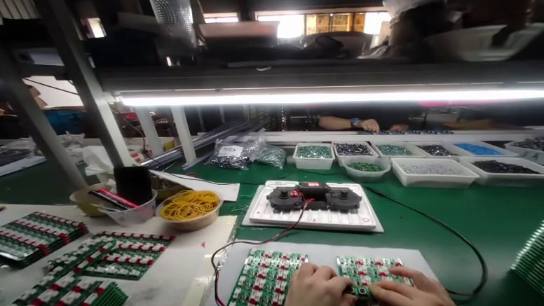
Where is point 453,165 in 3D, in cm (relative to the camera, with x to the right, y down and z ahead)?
(56.7, 5.2, 66.3)

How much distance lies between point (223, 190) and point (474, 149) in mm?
953

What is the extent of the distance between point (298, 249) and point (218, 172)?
1.584ft

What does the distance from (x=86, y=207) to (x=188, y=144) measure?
1.319 feet

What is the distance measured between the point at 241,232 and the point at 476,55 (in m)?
0.641

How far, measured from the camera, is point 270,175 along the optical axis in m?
0.770

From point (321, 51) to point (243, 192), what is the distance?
0.516 meters

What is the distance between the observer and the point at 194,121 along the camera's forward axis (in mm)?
1512

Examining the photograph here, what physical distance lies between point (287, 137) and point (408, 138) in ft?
1.813

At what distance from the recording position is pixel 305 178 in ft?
2.414

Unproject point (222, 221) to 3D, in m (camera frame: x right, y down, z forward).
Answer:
(-0.117, 0.213, 0.534)

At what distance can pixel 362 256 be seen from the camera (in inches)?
15.67

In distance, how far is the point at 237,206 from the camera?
592 millimetres

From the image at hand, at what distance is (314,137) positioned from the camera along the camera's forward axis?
110.9 centimetres

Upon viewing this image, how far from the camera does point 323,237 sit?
1.514ft

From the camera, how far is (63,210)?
2.058ft

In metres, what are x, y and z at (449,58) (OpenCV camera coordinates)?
(0.341, -0.241, 0.400)

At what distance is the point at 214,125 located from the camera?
4.864 feet
